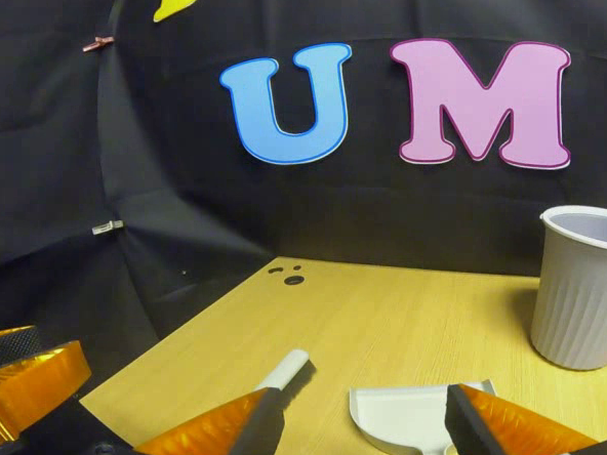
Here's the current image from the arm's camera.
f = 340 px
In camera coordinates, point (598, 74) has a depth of 12 inches.
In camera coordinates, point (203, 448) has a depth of 3 inches.
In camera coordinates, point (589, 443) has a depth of 2 inches.
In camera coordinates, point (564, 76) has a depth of 13 inches.
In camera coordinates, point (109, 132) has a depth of 29 inches.
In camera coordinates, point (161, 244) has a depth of 31 inches.
